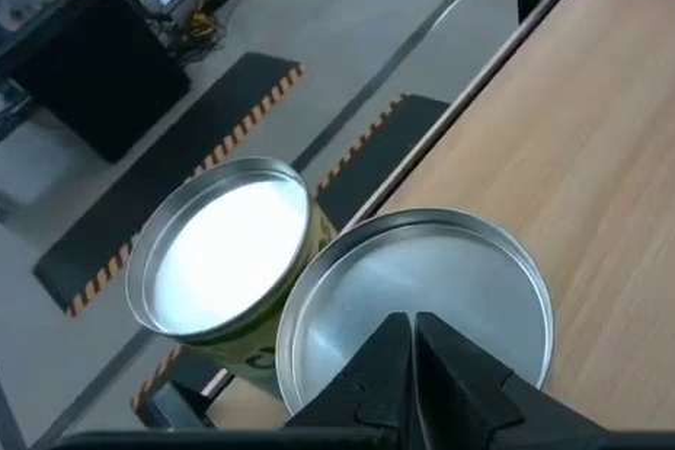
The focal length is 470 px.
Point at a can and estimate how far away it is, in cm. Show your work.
Pixel: (237, 230)
Edges: (195, 348), (264, 158)
Apparent size = √((264 - 195)² + (348 - 158)²) = 202 px
Real size ≈ 6.7 cm
Distance from the camera = focal length · real size / apparent size = 470 · 6.7 / 202 = 15.6 cm
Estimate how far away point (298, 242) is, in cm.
13.5
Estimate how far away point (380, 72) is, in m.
1.944
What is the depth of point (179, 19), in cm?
270.5
